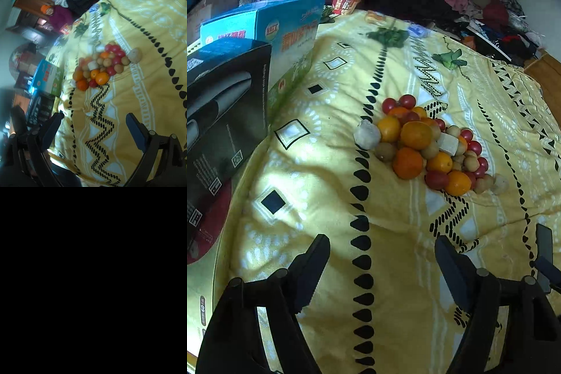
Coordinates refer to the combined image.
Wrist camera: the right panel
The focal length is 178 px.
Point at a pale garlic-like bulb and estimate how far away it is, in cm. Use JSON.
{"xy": [367, 135], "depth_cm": 20.5}
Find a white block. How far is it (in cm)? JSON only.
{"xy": [447, 143], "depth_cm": 22.9}
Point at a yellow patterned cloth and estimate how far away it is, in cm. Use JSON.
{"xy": [327, 178], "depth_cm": 16.4}
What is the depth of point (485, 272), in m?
0.069
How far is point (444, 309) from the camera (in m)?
0.149
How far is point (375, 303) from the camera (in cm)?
13.7
